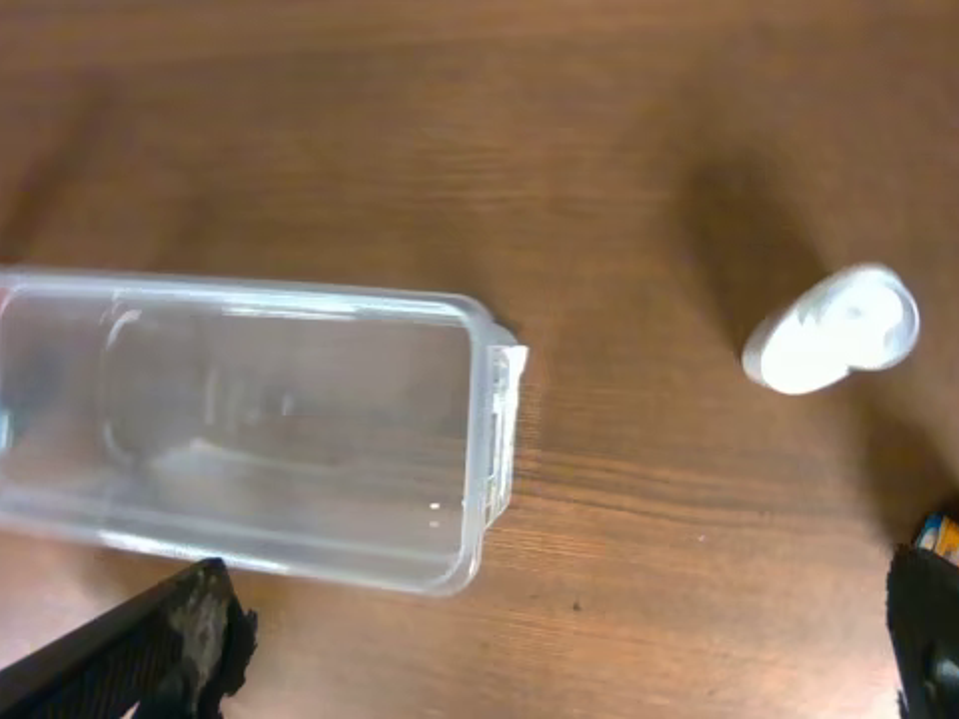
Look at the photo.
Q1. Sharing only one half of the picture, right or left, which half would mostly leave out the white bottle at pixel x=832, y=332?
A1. Left

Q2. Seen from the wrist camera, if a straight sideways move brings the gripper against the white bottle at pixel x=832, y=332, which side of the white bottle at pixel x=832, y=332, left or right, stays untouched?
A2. Right

